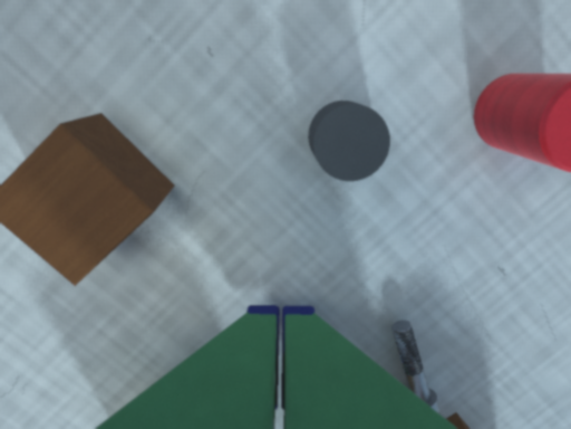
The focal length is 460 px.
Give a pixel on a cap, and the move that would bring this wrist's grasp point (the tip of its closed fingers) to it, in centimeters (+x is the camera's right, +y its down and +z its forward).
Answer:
(349, 140), offset (1.6, -5.0, -2.0)

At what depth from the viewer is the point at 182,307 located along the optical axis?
135 mm

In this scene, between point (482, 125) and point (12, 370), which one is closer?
point (482, 125)

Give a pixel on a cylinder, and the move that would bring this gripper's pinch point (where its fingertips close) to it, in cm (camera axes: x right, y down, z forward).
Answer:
(528, 116), offset (5.2, -5.3, -3.1)

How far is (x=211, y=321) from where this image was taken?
5.39 inches

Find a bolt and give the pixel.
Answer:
(413,363)

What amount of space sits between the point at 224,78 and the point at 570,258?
0.112 meters

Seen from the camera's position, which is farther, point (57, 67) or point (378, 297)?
point (378, 297)

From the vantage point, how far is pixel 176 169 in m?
0.123

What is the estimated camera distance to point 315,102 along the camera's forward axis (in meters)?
0.119

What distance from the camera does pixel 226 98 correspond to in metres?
0.118

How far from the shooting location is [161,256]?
130mm

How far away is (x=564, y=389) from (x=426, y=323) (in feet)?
0.179

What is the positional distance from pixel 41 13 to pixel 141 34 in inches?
0.93

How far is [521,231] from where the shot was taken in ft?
0.435

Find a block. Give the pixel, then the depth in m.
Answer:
(80,194), 0.097 m

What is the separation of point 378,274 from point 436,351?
3.3cm

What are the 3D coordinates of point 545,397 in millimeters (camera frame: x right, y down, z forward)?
(86, 60, 151)

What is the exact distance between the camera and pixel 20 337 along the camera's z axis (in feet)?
0.445

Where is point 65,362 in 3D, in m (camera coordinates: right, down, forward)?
(-0.067, 0.045, 0.139)
